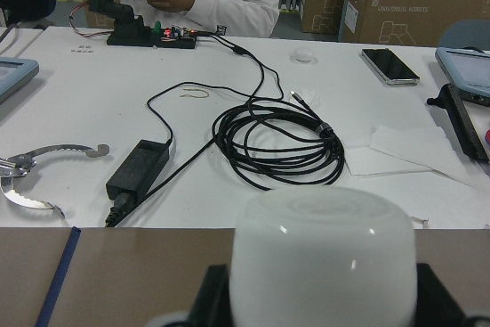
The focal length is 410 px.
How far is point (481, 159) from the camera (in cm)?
69.5
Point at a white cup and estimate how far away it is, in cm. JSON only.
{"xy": [322, 265], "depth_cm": 11.1}
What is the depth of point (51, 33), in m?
0.967
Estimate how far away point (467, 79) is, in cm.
89.1
